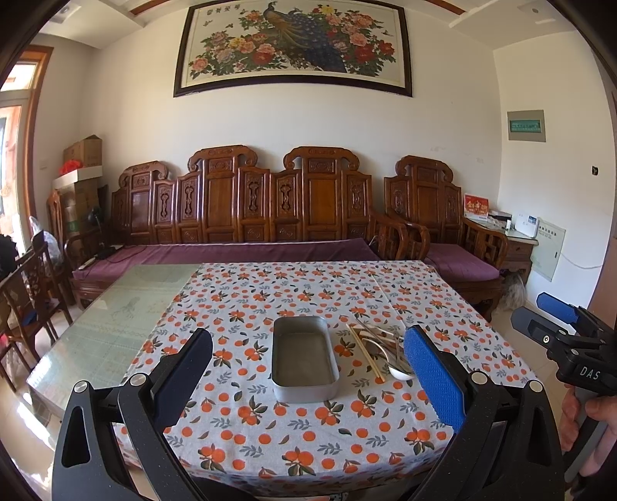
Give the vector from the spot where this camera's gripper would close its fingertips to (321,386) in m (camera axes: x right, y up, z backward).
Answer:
(0.022, -0.178, -0.236)

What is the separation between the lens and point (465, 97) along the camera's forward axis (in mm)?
1346

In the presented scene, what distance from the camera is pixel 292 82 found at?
1.322 metres

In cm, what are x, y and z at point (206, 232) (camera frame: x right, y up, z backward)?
(-72.2, 20.8, -156.7)

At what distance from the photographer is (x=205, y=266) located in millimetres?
932

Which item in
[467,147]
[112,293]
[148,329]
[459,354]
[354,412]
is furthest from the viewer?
[467,147]

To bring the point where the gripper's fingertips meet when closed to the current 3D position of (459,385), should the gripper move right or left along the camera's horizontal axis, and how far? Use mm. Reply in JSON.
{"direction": "right", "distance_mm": 54}

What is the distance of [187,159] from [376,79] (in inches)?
60.48

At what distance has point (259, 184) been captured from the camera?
153.9 centimetres

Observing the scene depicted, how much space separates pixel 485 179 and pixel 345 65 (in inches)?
61.00

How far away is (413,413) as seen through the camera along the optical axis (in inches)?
13.62

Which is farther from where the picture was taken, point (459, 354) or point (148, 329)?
point (148, 329)

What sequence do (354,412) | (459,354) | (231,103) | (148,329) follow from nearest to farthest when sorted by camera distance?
(354,412)
(459,354)
(148,329)
(231,103)

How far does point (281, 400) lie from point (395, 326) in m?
0.368

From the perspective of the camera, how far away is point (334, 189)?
1.567 meters

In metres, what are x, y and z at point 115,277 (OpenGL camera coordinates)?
(-1.071, -0.085, -0.995)

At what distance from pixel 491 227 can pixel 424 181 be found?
646 millimetres

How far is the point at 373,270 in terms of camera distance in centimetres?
92.6

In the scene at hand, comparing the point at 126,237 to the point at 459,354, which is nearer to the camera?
the point at 459,354

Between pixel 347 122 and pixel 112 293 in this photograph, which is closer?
pixel 112 293

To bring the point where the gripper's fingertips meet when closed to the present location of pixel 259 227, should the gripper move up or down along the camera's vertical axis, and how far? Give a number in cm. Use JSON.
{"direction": "up", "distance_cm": 27.4}

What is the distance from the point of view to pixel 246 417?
13.68 inches

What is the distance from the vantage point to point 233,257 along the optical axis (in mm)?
1323

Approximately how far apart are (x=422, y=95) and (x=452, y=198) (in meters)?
0.881

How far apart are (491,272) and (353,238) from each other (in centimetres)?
97.3

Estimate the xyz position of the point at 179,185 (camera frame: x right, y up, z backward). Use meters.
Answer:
(-0.954, 0.570, -1.501)

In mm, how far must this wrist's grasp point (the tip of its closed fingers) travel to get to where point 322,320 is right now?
434
